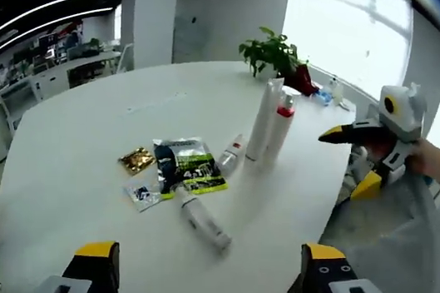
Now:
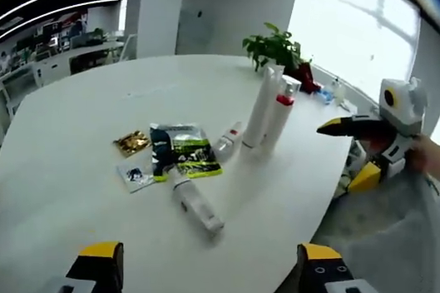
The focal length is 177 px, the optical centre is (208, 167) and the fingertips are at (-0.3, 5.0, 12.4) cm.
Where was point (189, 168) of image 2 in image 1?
[194, 184]
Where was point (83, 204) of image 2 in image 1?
[93, 224]
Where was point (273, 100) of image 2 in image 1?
[274, 112]
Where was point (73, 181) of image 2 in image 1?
[81, 202]
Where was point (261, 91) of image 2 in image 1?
[262, 105]
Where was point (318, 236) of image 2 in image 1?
[322, 240]
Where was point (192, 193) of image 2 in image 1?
[199, 210]
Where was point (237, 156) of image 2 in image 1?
[241, 169]
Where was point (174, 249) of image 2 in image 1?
[184, 265]
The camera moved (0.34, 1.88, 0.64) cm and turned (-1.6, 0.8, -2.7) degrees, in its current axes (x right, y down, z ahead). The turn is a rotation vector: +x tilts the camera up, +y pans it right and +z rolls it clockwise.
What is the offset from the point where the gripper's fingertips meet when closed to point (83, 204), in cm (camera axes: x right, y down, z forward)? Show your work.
Match in image 1: (93, 224)
Lens distortion: too large to triangulate
Depth ≈ 21.8 cm
Right of the camera ≈ -19.3 cm
Down from the camera ≈ 5.7 cm
From the fingertips = (right, down, depth) - fingertips = (-19.3, 5.7, 21.8) - (-0.3, 5.0, 12.4) = (-19.0, 0.7, 9.4) cm
Between the fingers? no
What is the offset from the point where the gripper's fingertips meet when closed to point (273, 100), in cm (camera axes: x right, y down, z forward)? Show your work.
Match in image 1: (274, 112)
Lens distortion: too large to triangulate
Depth ≈ 26.6 cm
Right of the camera ≈ 10.8 cm
Down from the camera ≈ -11.2 cm
From the fingertips = (right, down, depth) - fingertips = (10.8, -11.2, 26.6) - (-0.3, 5.0, 12.4) = (11.1, -16.2, 14.2) cm
Between the fingers? no
